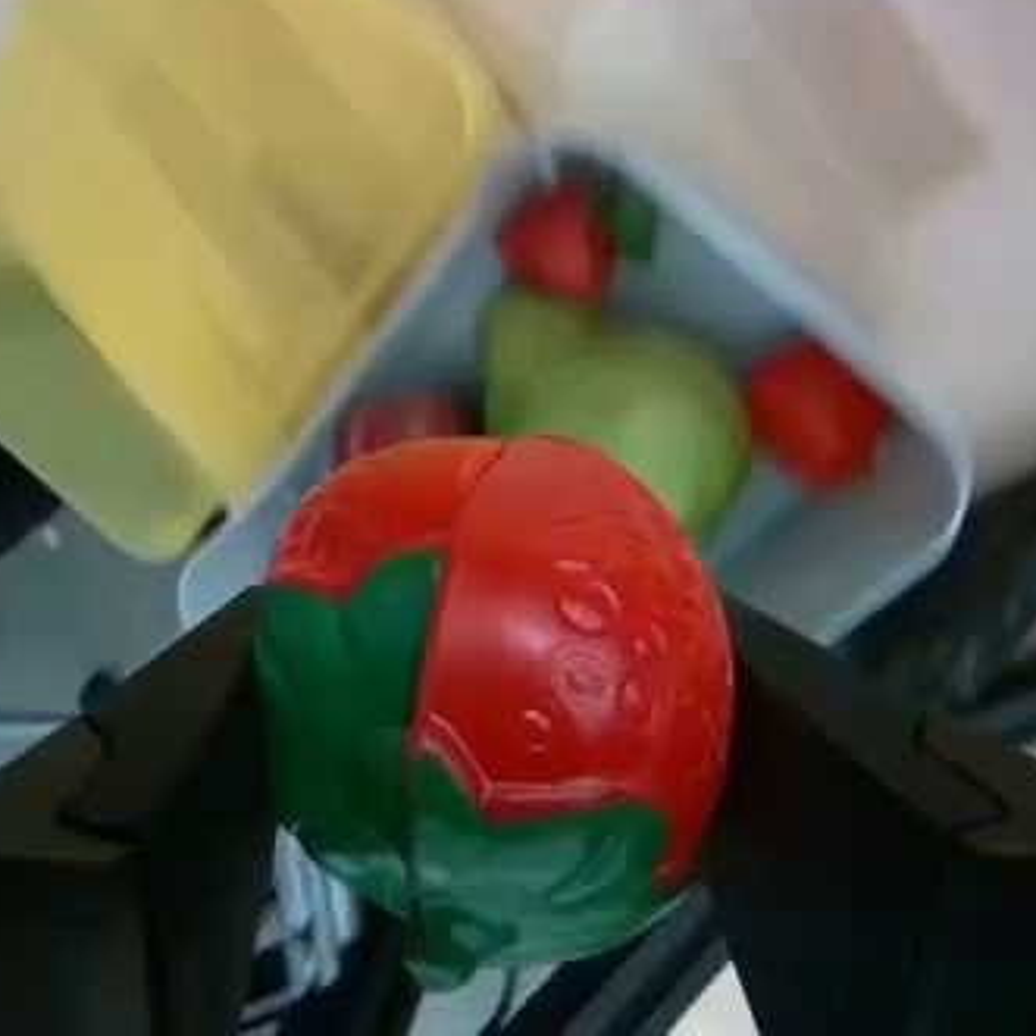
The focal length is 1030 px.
1. I'm about to grab the red pepper seen at 558,251. How wide is it?
I'd say 1.1 inches.
2. What's the camera's distance to the red pepper seen at 558,251?
Roughly 11.4 inches.
